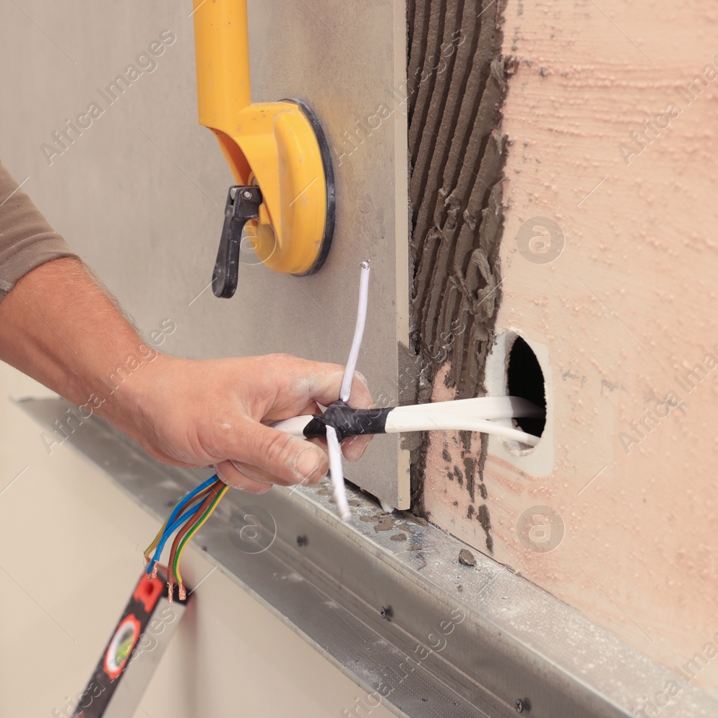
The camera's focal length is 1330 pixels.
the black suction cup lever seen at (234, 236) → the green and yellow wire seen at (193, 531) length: 213 mm
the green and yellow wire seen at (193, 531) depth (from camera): 875 mm
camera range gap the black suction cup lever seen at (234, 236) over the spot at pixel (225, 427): 140 mm
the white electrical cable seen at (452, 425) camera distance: 781 mm
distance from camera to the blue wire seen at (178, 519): 863 mm
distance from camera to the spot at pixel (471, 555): 905 mm
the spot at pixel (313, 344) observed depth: 1015 mm
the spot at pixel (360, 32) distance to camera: 897 mm
